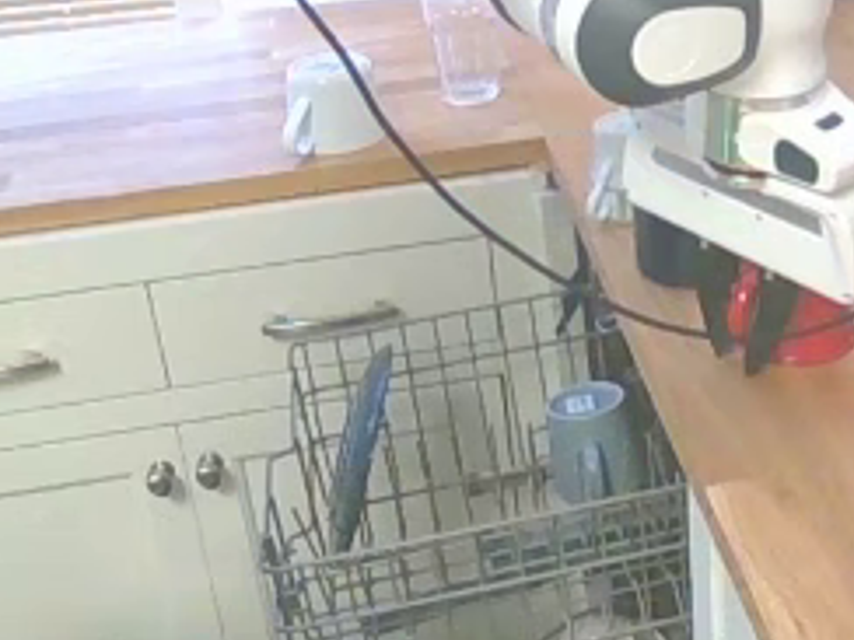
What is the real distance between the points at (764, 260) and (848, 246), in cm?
8.4
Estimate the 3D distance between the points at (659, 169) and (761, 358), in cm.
14.5
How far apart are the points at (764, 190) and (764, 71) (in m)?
0.09
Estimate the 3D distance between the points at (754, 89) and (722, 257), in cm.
14.9
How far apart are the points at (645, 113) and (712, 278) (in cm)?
12.1
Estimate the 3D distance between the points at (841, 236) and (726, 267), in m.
0.12
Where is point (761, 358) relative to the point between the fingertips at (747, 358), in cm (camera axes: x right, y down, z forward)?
0.8, -0.3, -2.2
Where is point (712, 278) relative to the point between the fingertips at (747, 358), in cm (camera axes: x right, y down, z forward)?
-2.5, -5.7, -2.0
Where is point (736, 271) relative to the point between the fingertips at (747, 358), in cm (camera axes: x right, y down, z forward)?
-0.9, -6.2, -2.6
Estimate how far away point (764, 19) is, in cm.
78.5
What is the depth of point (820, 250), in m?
0.84
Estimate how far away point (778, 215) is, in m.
0.85
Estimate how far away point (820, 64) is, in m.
0.83
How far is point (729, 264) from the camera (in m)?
0.92
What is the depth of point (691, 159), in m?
0.90
